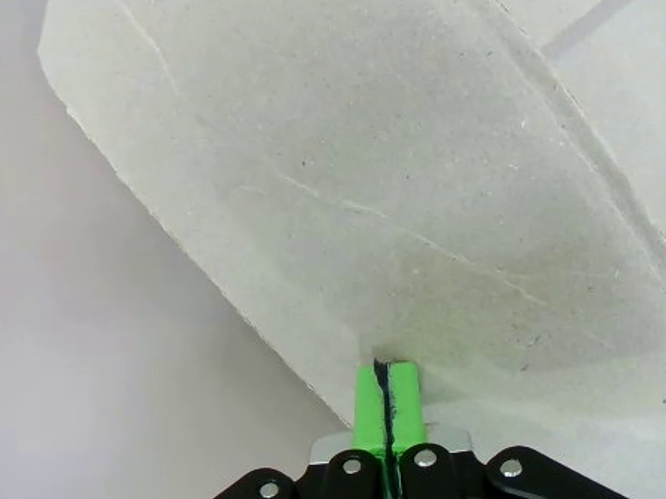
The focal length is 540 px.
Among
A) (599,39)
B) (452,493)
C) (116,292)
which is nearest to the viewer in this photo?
(452,493)

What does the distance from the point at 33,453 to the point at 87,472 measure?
0.101 ft

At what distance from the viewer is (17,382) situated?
0.717 ft

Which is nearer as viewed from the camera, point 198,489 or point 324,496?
point 324,496

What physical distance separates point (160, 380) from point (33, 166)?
0.103 meters

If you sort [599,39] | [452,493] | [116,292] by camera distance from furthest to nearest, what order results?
1. [116,292]
2. [599,39]
3. [452,493]

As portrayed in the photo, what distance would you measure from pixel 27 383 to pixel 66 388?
0.022m

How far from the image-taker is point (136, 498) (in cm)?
23.2

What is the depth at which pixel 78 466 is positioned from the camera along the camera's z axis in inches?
9.02

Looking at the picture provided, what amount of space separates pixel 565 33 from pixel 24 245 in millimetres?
230

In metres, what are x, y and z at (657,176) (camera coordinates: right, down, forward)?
(0.130, -0.029, 0.188)

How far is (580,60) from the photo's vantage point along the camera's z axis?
17.8cm

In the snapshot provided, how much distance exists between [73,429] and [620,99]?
0.901 feet

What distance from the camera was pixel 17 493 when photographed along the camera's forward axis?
237 millimetres

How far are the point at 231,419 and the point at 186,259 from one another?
0.232 ft

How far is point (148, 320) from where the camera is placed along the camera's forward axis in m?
0.208

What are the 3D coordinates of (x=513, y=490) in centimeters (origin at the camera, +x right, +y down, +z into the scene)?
(3.3, 4.5, 9.0)

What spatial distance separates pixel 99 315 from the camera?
0.208 meters

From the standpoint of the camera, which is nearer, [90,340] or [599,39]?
[599,39]

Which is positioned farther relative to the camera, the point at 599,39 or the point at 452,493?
the point at 599,39

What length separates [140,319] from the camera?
0.682 feet

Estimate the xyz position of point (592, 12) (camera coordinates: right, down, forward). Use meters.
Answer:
(0.097, -0.089, 0.174)

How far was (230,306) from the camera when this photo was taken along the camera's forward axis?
0.676ft
